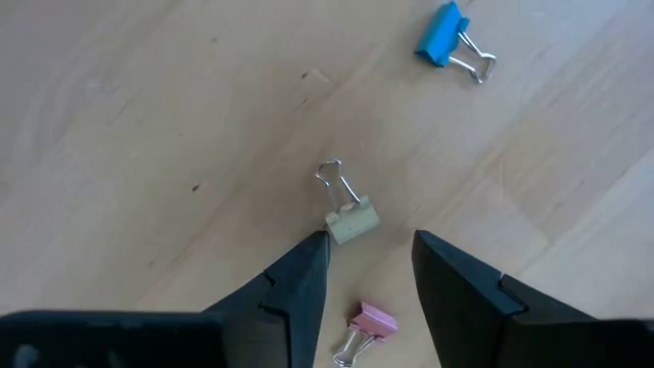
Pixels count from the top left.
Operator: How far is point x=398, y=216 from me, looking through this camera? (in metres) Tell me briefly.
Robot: The camera is separated from point x=398, y=216 by 0.111 metres.
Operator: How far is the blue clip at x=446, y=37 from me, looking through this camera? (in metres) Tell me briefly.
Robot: The camera is separated from the blue clip at x=446, y=37 by 0.096 metres.
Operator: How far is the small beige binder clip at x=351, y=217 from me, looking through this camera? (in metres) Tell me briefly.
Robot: The camera is separated from the small beige binder clip at x=351, y=217 by 0.108 metres.
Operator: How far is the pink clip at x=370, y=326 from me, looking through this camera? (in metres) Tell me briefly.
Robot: The camera is separated from the pink clip at x=370, y=326 by 0.119 metres.
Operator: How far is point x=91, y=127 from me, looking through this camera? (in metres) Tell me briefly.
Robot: The camera is separated from point x=91, y=127 by 0.095 metres.
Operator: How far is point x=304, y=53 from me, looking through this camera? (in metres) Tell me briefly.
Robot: The camera is separated from point x=304, y=53 by 0.096 metres.
